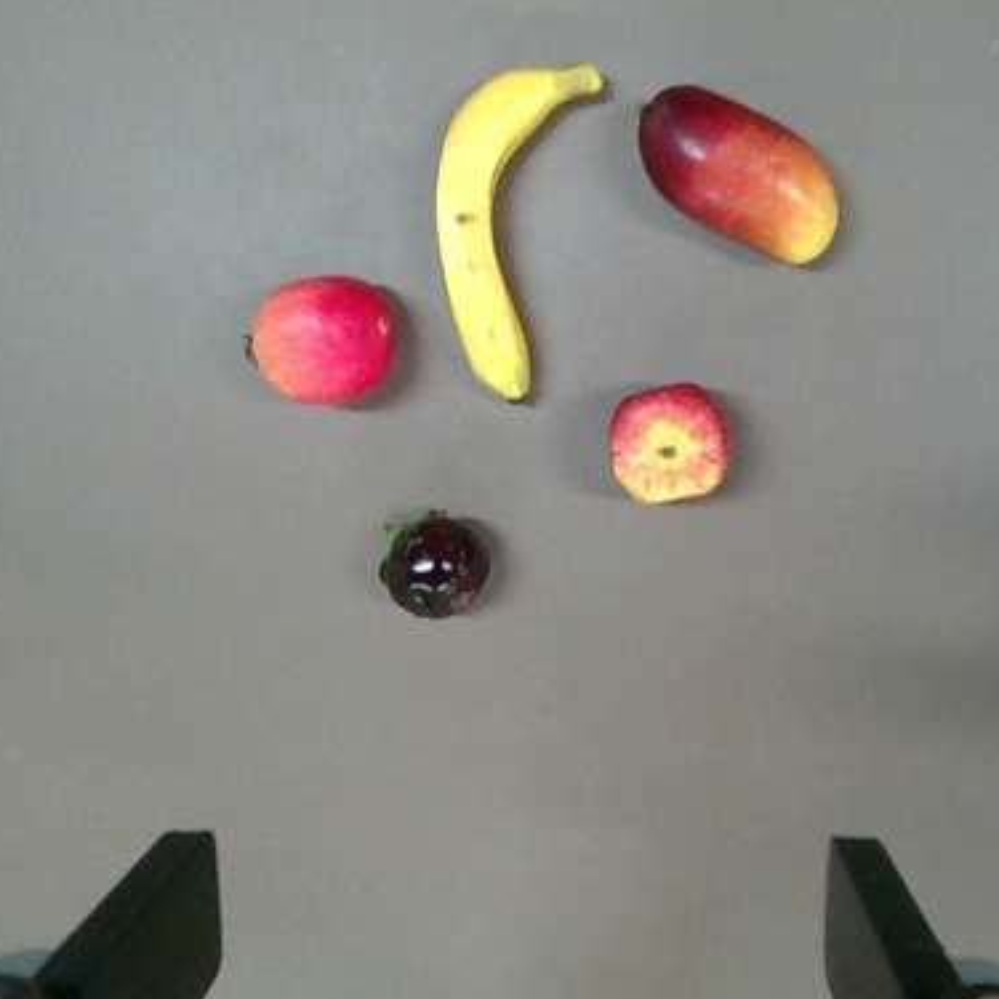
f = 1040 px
With a horizontal ruler's zero at the left edge of the photo, which has the larger reading, the banana or the larger plain red fruit @ (733, 169)? Answer: the larger plain red fruit
If a robot asked for the rightmost of the banana and the larger plain red fruit @ (733, 169) picked the banana, did it make a mistake? Answer: yes
